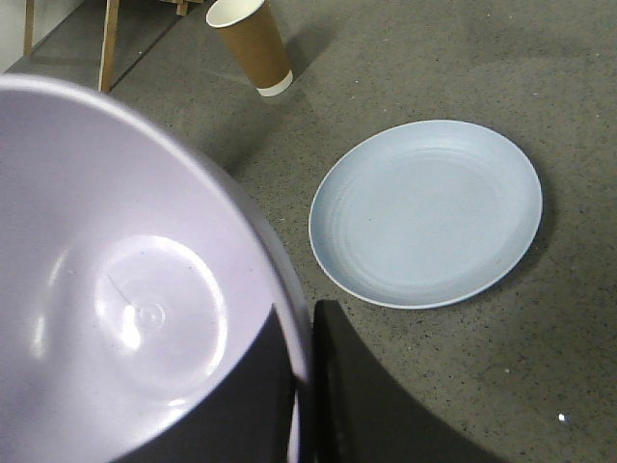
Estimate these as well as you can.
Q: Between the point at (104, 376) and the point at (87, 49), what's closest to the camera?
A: The closer one is the point at (104, 376).
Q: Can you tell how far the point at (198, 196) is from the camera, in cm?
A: About 13.4 cm.
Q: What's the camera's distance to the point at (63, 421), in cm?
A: 15.3 cm, roughly.
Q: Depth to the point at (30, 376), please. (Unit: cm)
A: It's about 15.5 cm away.
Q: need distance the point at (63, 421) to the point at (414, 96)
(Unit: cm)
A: ~53.2 cm
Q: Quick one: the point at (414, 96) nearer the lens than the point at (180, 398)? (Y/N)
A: N
